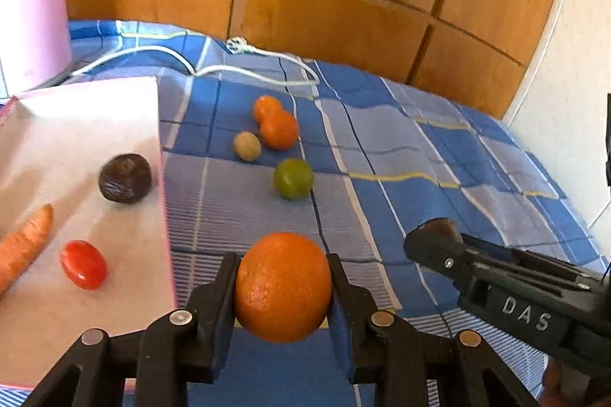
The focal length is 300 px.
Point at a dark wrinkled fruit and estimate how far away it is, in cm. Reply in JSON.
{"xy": [124, 178], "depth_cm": 18.8}
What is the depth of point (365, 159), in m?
0.320
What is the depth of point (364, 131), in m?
0.367
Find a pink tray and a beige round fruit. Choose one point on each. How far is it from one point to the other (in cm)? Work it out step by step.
Pink tray: pixel (40, 136), depth ≈ 23.0 cm
Beige round fruit: pixel (247, 146), depth ≈ 26.7 cm
Offset across the image ≈ 21.6 cm
Depth offset = 26.7 − 23.0 = 3.7 cm
Distance = √(offset across the image² + depth offset²) = √(21.6² + 3.7²) = 21.9 cm
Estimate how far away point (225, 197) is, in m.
0.232
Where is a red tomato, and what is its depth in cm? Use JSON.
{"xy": [84, 272], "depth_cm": 13.3}
